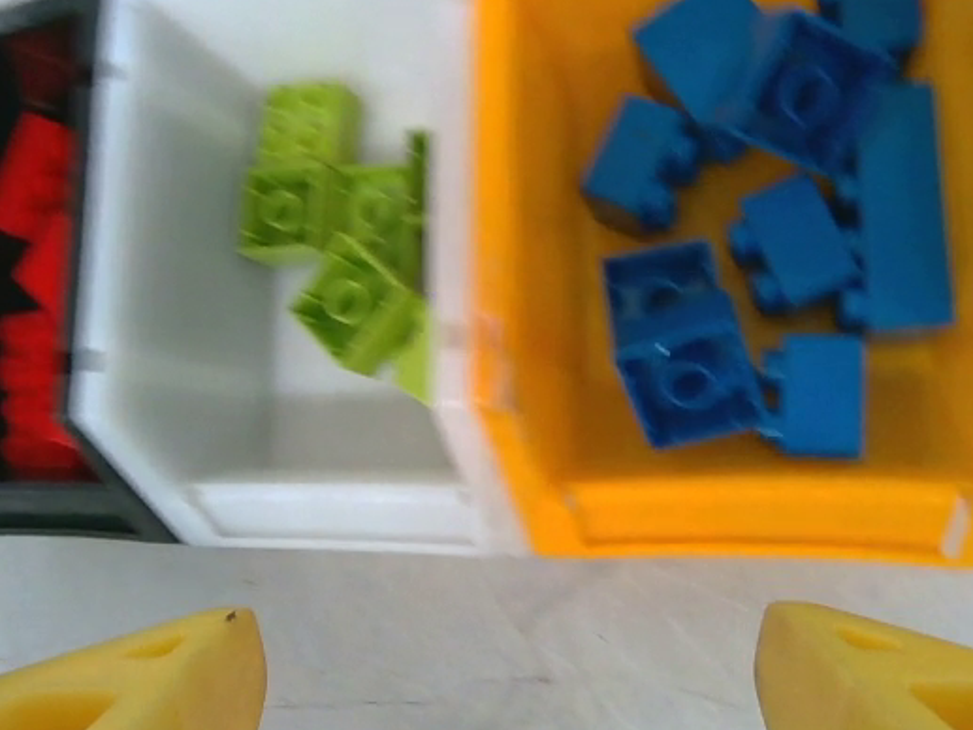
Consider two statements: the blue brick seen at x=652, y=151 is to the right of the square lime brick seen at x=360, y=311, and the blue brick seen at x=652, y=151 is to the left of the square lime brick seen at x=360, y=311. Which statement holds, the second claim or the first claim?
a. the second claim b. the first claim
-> b
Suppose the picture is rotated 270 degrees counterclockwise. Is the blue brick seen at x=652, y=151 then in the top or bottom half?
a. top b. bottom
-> b
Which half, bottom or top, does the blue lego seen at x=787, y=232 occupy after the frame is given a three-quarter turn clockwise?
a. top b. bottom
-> a
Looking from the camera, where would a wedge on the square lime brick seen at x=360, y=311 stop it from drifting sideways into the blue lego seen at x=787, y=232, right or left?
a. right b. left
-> a
